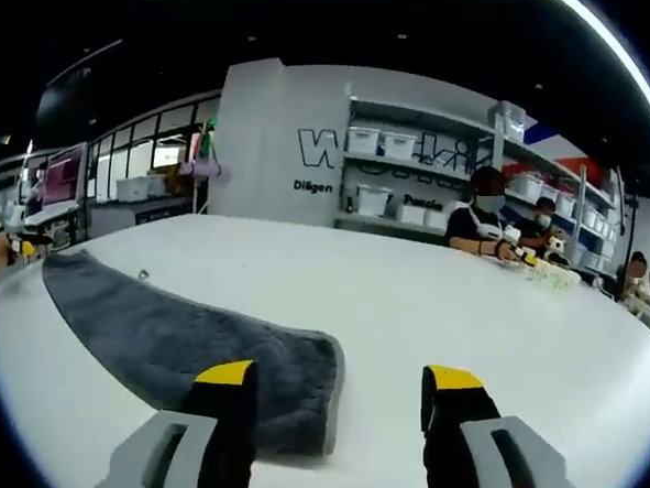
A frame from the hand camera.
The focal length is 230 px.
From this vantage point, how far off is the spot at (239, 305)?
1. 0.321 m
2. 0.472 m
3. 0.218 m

1

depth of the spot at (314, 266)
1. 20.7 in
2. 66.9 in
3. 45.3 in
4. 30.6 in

1

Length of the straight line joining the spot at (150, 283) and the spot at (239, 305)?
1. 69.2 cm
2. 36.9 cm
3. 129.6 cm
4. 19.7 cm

4

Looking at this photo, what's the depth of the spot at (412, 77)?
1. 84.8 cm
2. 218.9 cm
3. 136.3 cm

2

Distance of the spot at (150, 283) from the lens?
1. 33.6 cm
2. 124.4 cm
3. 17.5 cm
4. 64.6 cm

1

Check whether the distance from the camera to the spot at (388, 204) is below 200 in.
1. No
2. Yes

2

